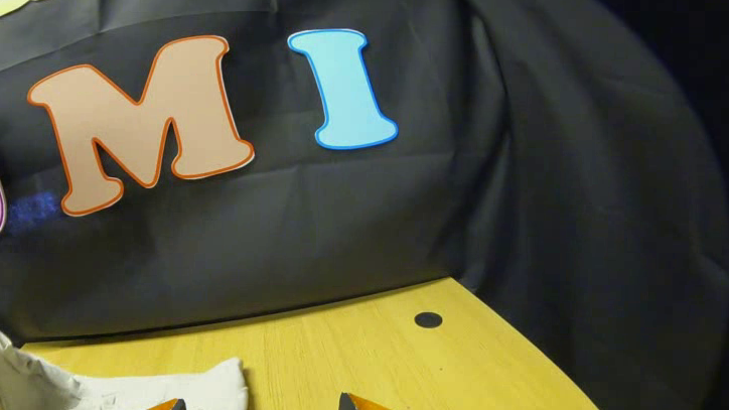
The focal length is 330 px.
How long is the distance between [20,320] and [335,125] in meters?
0.856

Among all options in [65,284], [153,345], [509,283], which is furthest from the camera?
[509,283]

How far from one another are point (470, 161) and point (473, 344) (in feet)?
1.395

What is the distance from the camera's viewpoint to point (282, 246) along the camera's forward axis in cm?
58.1

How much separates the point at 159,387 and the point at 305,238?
1.321ft

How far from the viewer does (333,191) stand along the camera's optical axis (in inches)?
23.72

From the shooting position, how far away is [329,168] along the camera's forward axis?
1.956 feet

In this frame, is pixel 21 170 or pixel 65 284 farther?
pixel 65 284

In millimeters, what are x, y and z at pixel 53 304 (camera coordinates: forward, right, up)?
(399, -627, -207)

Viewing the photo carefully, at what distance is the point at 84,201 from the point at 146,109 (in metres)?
0.216

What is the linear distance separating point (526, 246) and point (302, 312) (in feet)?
2.038

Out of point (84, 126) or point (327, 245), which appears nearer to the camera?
point (84, 126)

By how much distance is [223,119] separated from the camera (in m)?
0.511

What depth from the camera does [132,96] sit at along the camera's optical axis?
1.353 feet

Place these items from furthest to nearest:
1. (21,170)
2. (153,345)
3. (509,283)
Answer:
1. (509,283)
2. (153,345)
3. (21,170)

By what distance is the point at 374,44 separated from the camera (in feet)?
1.978

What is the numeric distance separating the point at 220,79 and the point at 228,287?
0.449 metres

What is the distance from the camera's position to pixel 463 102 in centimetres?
68.3

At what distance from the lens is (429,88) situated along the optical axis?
64.9cm

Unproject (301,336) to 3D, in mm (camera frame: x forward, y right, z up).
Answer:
(544, -108, -277)

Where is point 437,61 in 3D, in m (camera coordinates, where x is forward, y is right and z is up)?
(0.650, 0.190, 0.363)

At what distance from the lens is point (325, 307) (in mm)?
648

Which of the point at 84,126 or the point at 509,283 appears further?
the point at 509,283
